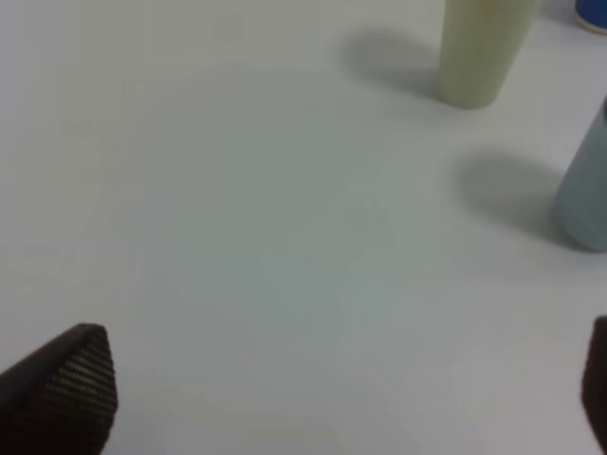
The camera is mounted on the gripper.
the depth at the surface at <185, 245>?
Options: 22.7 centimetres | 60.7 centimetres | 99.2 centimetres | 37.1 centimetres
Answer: 37.1 centimetres
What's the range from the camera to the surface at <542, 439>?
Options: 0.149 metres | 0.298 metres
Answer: 0.298 metres
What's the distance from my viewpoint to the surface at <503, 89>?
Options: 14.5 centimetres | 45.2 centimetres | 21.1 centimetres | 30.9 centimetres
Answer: 45.2 centimetres
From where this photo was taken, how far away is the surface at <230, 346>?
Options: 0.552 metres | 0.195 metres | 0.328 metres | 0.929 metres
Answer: 0.328 metres
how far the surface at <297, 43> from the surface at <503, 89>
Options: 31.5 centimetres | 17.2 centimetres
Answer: 17.2 centimetres
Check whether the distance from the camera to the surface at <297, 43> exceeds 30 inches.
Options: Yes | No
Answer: No
